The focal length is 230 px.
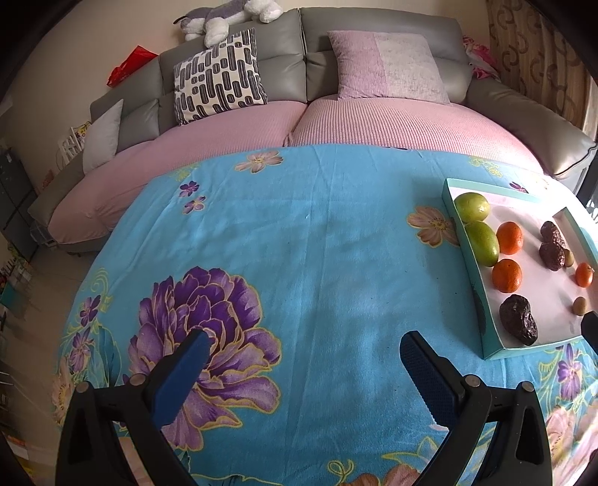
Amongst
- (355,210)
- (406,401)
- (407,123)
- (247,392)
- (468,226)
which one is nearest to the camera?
(406,401)

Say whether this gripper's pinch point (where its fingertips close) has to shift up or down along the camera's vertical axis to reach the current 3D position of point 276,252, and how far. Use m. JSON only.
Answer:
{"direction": "up", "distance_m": 0.046}

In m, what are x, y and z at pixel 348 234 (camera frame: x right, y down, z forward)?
(0.051, -0.032, 0.249)

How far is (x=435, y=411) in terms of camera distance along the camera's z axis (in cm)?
6.5

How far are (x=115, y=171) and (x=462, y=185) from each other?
1062 millimetres

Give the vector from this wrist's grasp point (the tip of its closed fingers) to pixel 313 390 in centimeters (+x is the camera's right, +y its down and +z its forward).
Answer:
(0.8, 6.2, 2.6)

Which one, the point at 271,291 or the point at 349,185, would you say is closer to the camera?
the point at 271,291

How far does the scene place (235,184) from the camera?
1.123 ft

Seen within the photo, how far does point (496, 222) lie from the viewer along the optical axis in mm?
225

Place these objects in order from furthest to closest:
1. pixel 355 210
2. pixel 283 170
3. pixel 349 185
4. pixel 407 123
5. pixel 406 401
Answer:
pixel 407 123, pixel 283 170, pixel 349 185, pixel 355 210, pixel 406 401

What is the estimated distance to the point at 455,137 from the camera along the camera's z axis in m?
0.385

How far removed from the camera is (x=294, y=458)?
0.122 meters

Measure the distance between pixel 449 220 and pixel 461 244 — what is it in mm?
50

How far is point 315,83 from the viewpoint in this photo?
730 mm

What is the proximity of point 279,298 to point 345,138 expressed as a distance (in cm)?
38.5

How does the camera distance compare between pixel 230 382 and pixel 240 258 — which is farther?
pixel 240 258

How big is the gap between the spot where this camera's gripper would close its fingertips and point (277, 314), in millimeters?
75

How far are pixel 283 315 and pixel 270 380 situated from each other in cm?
5.8

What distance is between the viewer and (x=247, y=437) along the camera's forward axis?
135 mm

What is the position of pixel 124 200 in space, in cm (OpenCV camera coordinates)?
(-57.7, -20.5, 55.6)

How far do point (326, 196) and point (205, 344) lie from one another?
245 mm

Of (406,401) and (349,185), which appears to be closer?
(406,401)

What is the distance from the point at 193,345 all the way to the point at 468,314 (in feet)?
0.714

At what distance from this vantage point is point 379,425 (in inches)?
5.13

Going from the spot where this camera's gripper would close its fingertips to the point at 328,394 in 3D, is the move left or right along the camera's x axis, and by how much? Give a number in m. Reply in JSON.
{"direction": "right", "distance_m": 0.020}

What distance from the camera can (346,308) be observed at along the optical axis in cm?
19.6

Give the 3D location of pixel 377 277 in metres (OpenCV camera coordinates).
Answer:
(0.071, 0.013, 0.210)
